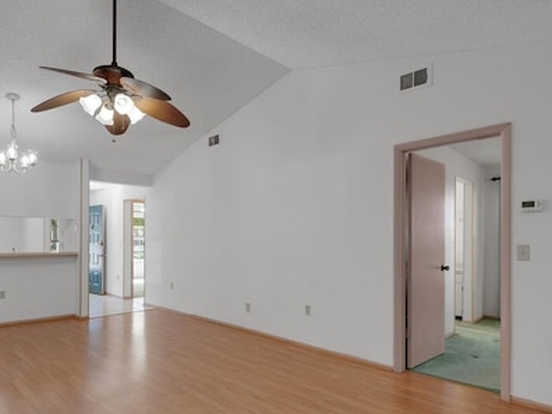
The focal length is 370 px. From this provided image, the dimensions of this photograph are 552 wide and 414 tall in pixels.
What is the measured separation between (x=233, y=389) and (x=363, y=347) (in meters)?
1.43

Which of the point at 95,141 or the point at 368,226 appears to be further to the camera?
the point at 95,141

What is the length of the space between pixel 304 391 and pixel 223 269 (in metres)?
2.52

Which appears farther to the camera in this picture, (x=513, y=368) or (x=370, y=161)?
(x=370, y=161)

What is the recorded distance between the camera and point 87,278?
5.45 m

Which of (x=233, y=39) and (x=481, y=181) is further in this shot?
(x=481, y=181)

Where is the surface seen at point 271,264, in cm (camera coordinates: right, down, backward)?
(-8, 73, -455)

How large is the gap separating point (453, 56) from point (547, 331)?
2.28m

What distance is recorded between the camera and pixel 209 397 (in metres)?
2.70

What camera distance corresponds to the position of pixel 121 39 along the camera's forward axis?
334 cm

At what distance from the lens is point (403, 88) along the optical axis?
11.9ft

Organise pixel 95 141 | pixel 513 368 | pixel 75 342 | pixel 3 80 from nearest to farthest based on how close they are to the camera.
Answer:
pixel 513 368, pixel 3 80, pixel 75 342, pixel 95 141

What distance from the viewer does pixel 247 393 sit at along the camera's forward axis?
2.80 metres

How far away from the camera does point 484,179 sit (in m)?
6.36

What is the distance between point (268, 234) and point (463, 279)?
10.5 feet

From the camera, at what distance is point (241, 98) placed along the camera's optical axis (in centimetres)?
487

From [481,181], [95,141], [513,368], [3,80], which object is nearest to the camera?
[513,368]

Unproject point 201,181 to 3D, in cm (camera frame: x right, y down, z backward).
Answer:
(-117, -36, -562)

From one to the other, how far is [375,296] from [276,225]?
1.48m

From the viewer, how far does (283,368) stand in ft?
11.2

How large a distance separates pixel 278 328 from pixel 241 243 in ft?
4.02

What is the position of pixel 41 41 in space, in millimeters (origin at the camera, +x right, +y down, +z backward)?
(-2009, -1394, -3121)

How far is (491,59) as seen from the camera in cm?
318
